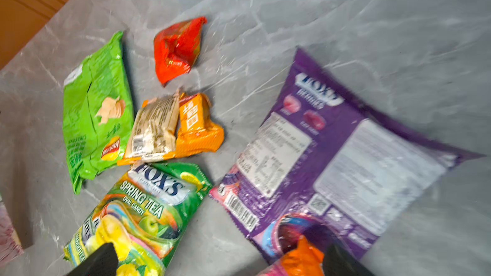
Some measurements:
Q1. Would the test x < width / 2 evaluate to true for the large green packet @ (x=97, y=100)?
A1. Yes

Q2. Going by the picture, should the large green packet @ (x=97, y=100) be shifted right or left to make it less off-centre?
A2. Right

